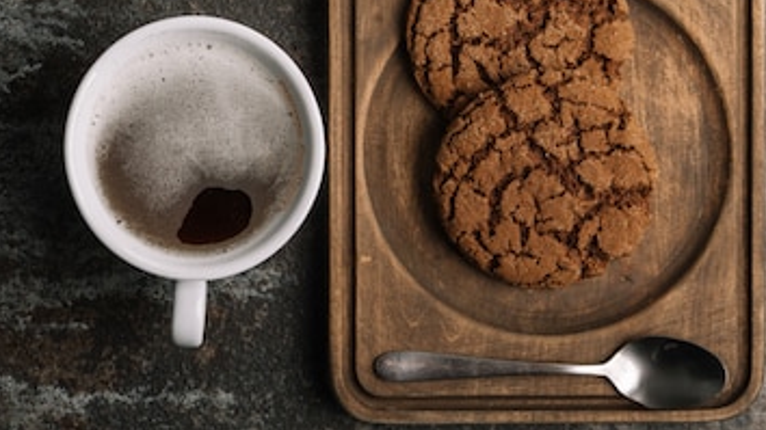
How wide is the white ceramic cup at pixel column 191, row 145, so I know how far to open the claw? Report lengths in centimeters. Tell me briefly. I'd put it at 9.3 cm.
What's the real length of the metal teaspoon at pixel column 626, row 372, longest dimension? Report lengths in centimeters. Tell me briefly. Best guess, 13.9 cm.
